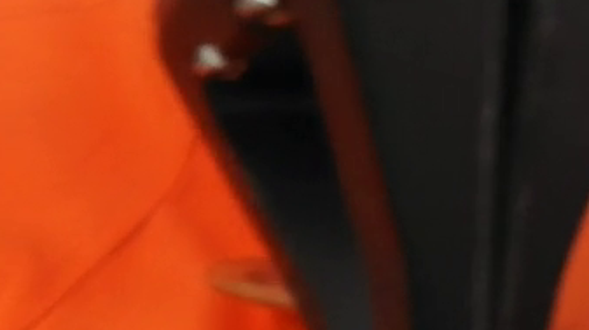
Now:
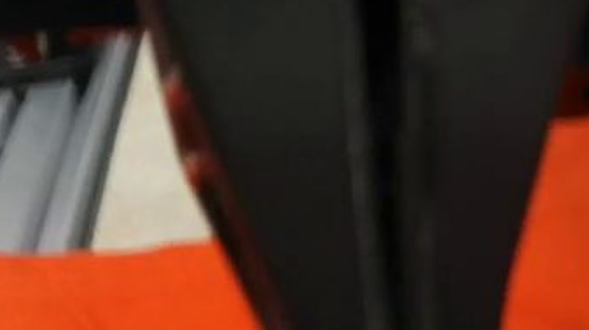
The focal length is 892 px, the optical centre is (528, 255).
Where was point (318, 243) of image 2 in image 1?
moved
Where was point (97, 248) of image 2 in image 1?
out of view
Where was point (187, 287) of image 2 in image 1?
[1, 15]
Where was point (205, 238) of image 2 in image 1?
out of view
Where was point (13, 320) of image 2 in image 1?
out of view
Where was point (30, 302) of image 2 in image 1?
out of view
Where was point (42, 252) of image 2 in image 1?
out of view
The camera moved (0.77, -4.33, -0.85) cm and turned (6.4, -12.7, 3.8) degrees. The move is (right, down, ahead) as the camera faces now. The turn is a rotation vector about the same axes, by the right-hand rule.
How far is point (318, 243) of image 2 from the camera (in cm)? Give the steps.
In image 1: it moved, so can't triangulate
Depth ≈ 7.6 cm
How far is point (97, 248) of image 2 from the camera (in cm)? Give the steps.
In image 1: out of view, so can't triangulate
Depth ≈ 29.2 cm
